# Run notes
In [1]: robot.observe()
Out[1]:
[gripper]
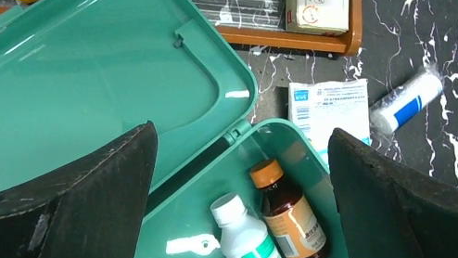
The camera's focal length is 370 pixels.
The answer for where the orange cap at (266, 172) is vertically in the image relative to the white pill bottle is up.
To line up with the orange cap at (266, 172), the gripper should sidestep right.
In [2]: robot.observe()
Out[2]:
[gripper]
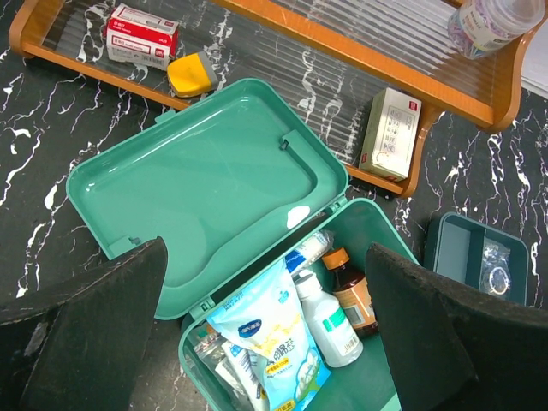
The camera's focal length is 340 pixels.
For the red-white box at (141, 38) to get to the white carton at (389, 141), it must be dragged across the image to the right.
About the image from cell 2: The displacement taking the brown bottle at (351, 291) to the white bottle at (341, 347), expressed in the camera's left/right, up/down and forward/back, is 0.015 m to the left, 0.055 m down and 0.018 m back.
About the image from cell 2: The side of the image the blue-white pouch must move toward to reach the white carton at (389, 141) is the right.
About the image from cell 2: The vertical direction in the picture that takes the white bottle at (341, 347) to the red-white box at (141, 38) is up.
